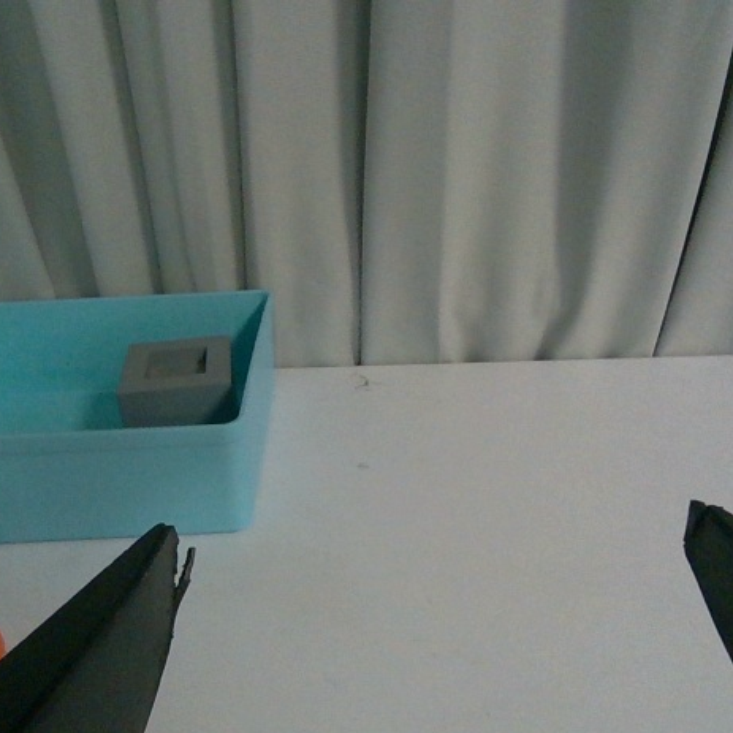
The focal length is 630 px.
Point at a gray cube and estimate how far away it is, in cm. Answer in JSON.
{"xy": [174, 380], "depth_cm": 50.2}
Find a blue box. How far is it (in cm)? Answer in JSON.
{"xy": [16, 402], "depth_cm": 64.2}
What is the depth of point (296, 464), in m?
0.544
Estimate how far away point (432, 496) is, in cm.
50.6
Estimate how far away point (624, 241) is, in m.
0.605
